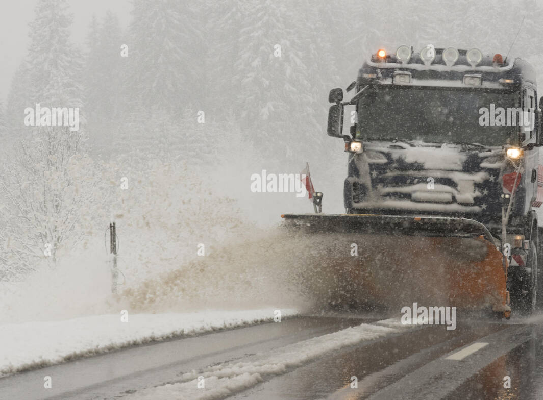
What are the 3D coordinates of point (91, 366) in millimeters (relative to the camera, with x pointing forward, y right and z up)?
(6852, -1474, -1366)

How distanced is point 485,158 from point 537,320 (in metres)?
2.21

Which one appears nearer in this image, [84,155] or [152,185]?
[152,185]

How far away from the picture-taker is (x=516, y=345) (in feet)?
26.9

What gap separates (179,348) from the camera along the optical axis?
25.8ft

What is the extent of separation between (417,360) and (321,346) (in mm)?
970

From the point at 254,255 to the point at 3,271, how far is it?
2217 cm

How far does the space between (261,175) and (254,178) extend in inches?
76.8

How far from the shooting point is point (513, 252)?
34.3 ft

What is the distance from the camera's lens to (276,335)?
8.61 meters

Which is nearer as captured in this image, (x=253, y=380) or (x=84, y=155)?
(x=253, y=380)

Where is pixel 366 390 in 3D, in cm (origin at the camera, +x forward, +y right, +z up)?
(580, 66, -132)

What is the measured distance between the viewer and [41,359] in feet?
22.7

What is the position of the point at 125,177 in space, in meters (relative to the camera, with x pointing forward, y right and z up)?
(26.22, -4.56, 0.69)

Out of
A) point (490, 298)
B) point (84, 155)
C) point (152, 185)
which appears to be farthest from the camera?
point (84, 155)

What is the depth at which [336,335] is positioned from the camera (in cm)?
833

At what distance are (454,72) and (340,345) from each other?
4927 mm

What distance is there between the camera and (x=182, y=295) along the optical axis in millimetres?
11304

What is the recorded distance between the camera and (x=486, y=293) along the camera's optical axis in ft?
32.1

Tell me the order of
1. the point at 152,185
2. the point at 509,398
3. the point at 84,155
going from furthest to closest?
the point at 84,155
the point at 152,185
the point at 509,398

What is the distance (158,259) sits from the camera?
17399 millimetres

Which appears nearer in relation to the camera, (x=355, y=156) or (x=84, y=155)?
(x=355, y=156)

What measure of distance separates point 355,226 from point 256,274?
169 cm
